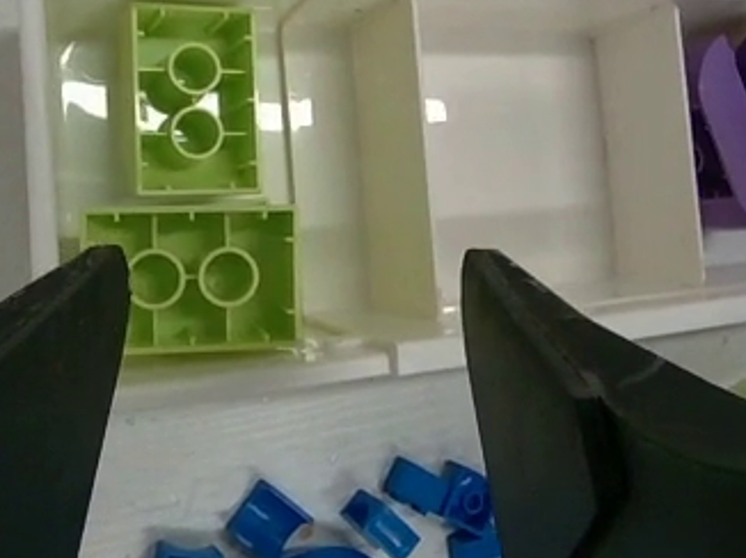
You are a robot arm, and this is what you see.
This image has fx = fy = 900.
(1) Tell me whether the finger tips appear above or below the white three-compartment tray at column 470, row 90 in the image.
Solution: below
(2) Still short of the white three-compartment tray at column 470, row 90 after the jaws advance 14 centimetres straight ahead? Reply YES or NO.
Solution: NO
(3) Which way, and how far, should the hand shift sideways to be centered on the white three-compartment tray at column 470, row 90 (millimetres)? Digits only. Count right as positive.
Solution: +45
